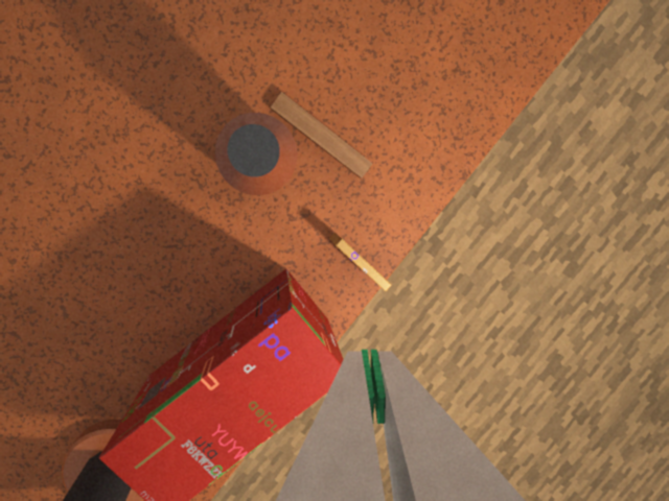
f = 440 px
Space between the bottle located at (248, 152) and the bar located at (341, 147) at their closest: 15 mm
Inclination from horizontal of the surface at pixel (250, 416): 0 degrees
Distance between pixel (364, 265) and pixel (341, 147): 112 mm
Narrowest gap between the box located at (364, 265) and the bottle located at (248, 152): 71 mm
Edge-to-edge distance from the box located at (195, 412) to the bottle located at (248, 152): 79 mm
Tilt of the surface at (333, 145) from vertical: 90 degrees
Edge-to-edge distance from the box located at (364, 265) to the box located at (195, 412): 51 mm
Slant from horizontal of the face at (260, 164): 0 degrees
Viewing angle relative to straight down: 13 degrees
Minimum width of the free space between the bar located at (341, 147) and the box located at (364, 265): 58 mm
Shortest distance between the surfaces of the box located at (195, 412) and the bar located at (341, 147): 114 mm
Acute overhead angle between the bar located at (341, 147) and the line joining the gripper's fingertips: 37 degrees
